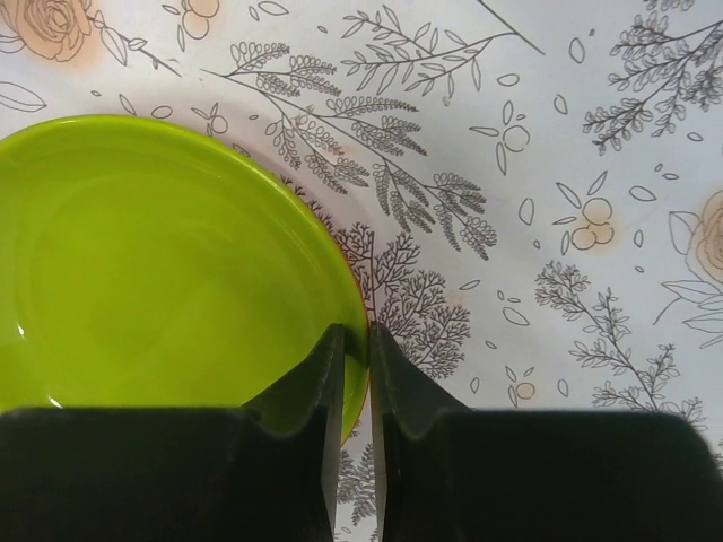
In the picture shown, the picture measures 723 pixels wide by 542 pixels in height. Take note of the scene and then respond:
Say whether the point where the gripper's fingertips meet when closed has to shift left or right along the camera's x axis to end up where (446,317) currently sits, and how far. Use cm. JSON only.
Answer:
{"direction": "right", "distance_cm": 3.3}

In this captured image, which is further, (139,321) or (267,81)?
(139,321)

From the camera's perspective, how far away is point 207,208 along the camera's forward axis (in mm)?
151

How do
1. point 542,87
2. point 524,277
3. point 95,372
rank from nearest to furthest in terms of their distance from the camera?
1. point 542,87
2. point 524,277
3. point 95,372

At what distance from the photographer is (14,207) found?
15.3cm

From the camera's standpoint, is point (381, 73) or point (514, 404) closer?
point (381, 73)

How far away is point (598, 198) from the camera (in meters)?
0.144

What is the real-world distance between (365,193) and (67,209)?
0.346 feet

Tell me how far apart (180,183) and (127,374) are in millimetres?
84

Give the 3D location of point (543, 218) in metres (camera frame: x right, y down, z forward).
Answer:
(0.061, -0.019, 0.148)

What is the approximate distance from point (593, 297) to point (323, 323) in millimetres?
96

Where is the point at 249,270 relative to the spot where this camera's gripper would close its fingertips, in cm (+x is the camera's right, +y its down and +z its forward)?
(-3.9, -2.1, 0.9)

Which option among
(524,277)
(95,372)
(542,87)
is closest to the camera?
(542,87)

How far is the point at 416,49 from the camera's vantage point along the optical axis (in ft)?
0.441

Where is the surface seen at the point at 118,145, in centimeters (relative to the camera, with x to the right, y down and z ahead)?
(-7.7, -4.1, 13.9)

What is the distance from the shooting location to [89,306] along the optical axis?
6.65 inches

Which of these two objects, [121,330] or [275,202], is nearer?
[275,202]

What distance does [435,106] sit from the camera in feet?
0.458

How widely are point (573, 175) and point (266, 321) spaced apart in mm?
117

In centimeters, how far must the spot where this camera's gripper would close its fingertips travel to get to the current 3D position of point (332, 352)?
3.5

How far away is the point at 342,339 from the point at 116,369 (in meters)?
0.104

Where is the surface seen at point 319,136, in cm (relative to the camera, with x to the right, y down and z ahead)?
(-1.4, -4.6, 14.6)

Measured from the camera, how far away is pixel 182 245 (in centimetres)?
15.8

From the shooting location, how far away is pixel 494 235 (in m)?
0.152

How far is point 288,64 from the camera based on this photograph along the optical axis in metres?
0.140

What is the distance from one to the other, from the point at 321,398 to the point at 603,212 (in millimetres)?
115

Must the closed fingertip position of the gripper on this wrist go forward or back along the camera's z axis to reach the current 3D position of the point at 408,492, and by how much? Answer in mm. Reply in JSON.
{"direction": "back", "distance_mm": 91}
